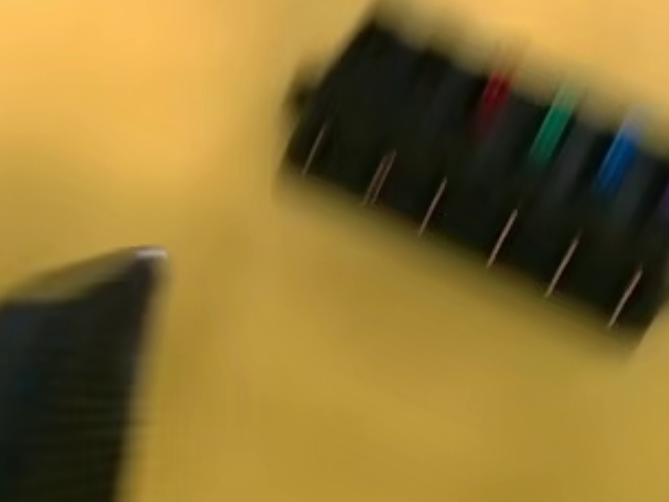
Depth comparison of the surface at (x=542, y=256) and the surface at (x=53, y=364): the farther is the surface at (x=542, y=256).
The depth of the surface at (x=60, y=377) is 7 cm.
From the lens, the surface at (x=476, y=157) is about 20 cm away.
